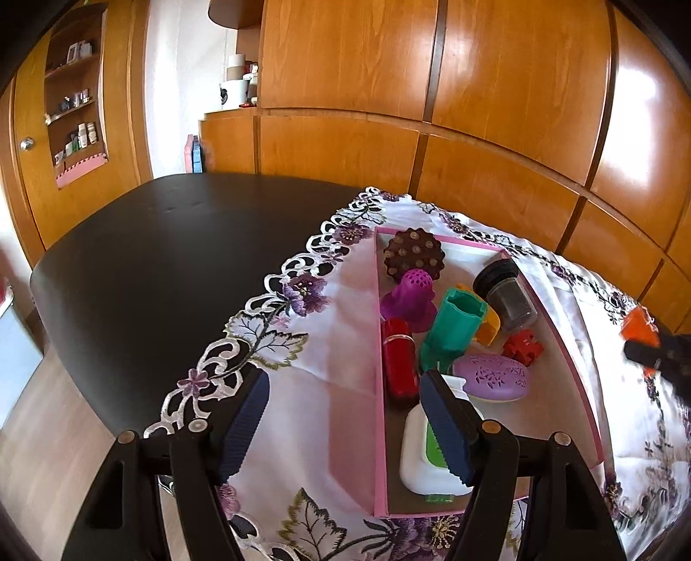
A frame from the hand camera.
Input: Suppose you trimmed away the left half of the picture. Would most of the red block located at x=524, y=345 remain?
Output: yes
Input: Making a two-panel strip of the brown studded disc and the red block located at x=524, y=345 arranged as they are in the photo, which panel goes on the left, the brown studded disc or the red block located at x=524, y=345?
Output: the brown studded disc
Input: Which side of the image centre is crowded by the dark jar, left or right?
Output: right
Input: To get the dark jar out of the picture by the longest sideways route, do I slide it right or left?
Output: left
